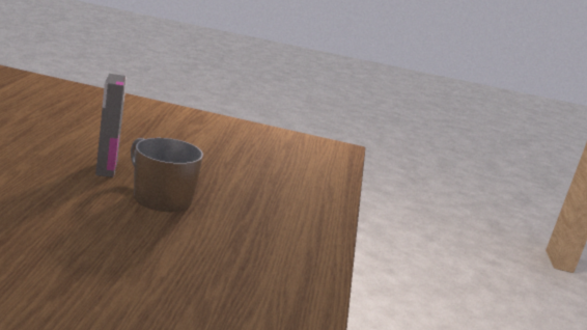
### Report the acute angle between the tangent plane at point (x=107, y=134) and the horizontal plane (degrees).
90°

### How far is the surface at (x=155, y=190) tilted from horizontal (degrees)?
85°

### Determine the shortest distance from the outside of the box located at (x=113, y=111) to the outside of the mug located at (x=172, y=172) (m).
0.018 metres

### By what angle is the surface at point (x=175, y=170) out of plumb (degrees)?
1°

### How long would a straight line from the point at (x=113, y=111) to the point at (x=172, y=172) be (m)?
0.128 metres

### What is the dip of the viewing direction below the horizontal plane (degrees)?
20°

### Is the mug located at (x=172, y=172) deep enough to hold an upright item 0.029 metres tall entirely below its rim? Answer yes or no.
yes

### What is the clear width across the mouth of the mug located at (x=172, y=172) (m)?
0.082 metres

